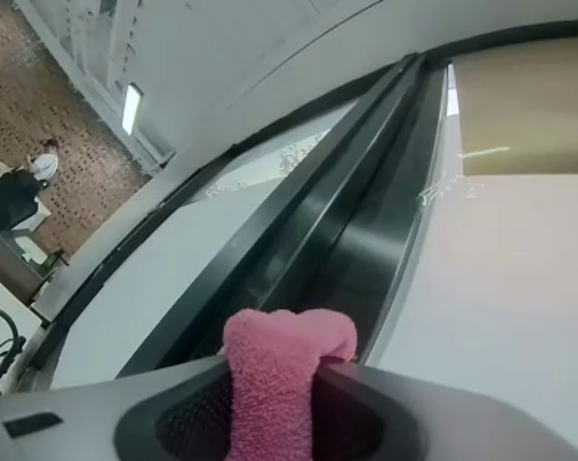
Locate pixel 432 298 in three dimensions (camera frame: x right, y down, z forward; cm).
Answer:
(11.1, 5.0, 15.3)

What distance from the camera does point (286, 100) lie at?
1417 millimetres

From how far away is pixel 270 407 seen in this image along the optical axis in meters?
0.078

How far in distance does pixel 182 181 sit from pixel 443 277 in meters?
2.964

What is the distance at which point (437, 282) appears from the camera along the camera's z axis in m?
0.161

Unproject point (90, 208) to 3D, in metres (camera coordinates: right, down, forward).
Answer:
(-3.291, -0.420, 2.954)

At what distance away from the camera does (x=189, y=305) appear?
193 millimetres

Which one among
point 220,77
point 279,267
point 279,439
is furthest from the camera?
point 220,77

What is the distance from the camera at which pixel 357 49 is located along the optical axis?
94.2cm

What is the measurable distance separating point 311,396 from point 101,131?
4.816 meters

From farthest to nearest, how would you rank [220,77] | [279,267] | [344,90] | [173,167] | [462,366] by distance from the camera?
[173,167], [220,77], [344,90], [279,267], [462,366]

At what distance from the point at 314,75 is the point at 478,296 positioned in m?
1.412

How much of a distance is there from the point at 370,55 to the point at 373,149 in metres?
1.018

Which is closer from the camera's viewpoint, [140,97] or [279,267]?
[279,267]

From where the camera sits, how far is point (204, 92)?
181.3 centimetres

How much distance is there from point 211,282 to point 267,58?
1575 millimetres

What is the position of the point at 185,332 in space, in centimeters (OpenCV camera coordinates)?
(-8.8, 8.6, 16.8)

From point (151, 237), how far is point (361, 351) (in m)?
1.618

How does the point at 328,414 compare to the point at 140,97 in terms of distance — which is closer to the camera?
the point at 328,414

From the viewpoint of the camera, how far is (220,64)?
148.7 cm

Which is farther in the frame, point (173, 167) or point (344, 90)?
point (173, 167)

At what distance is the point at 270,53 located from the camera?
122.7cm

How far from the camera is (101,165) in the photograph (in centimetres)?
306.8
